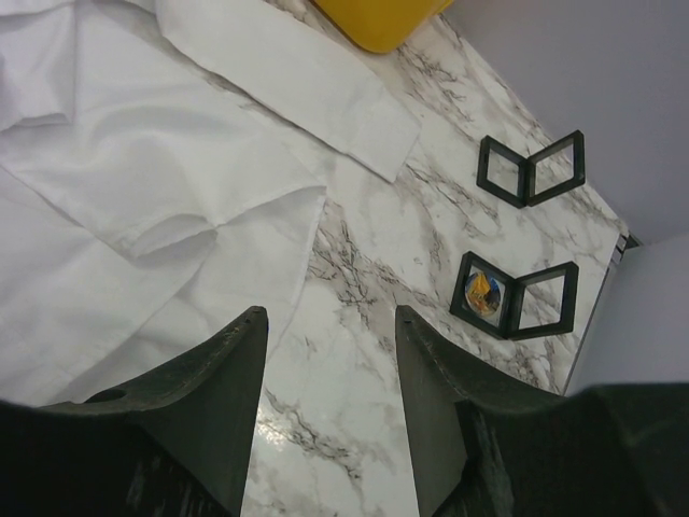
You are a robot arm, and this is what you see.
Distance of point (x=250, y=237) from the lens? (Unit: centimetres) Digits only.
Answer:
34
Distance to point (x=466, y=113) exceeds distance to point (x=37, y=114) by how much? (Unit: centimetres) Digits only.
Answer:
24
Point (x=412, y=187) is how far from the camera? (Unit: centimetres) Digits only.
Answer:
43
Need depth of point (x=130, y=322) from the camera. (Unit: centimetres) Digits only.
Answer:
25
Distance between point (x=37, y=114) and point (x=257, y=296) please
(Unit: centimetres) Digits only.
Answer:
19
